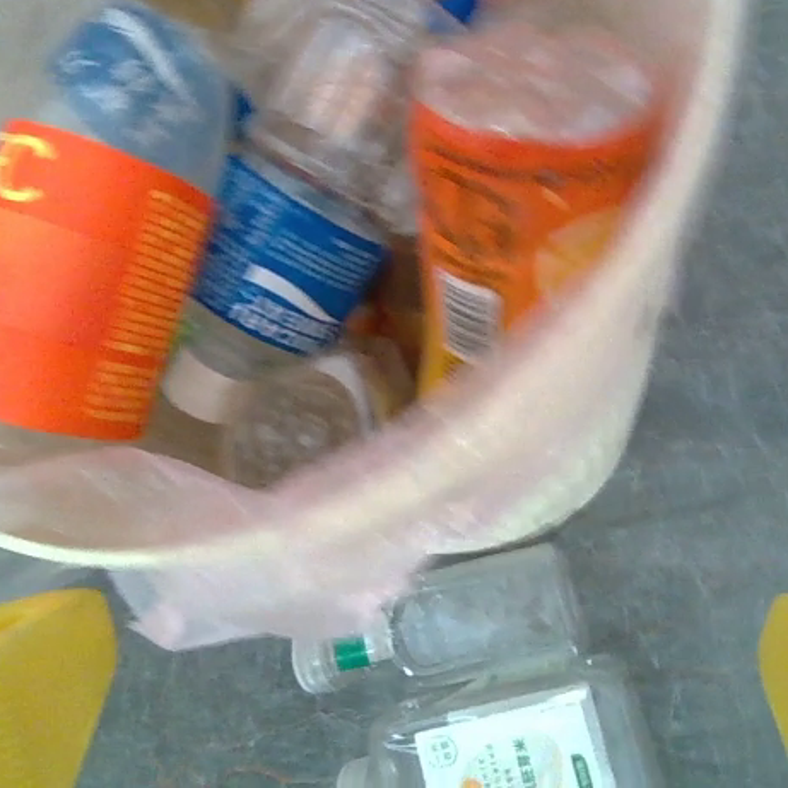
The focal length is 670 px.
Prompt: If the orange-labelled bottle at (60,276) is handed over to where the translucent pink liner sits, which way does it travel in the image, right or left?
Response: Right.

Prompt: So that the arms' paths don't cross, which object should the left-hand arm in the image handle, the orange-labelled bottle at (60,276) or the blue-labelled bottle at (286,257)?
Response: The orange-labelled bottle.

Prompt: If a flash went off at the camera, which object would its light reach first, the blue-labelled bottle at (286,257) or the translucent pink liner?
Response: The translucent pink liner.

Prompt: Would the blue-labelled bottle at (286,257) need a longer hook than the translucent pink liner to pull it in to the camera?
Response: Yes.

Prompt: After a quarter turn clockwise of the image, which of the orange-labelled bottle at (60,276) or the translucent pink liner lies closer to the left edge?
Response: The translucent pink liner.

